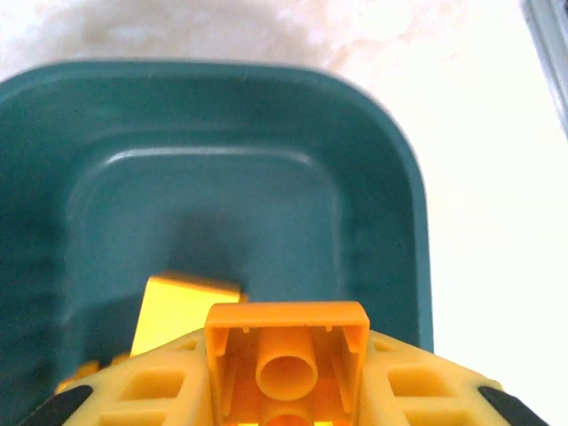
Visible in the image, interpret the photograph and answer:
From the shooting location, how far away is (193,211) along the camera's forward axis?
17.6 centimetres

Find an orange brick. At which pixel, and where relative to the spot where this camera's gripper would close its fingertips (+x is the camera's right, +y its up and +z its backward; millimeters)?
(266,346), offset (-4, 8, 20)

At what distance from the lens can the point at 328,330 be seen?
0.072 metres

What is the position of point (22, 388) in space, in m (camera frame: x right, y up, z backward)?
(-0.104, -0.068, -0.137)

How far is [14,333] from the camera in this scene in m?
0.131

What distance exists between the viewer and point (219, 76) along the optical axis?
122 mm

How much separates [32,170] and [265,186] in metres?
0.100

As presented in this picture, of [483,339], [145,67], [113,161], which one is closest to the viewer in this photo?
[145,67]

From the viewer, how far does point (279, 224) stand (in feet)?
0.594

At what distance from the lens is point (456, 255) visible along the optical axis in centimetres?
19.7

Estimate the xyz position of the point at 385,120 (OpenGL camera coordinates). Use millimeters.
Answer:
(38, 36, -129)

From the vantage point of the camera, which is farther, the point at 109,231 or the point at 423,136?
the point at 423,136

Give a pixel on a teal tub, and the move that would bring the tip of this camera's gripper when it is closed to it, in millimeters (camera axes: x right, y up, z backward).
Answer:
(248,177), offset (-19, 56, -86)

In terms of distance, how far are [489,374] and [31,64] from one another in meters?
0.296

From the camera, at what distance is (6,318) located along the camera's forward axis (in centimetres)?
12.8

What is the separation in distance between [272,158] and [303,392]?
12.6cm

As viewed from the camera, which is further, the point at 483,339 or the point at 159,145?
the point at 483,339

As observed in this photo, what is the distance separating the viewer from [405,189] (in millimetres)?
135

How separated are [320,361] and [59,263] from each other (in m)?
0.137
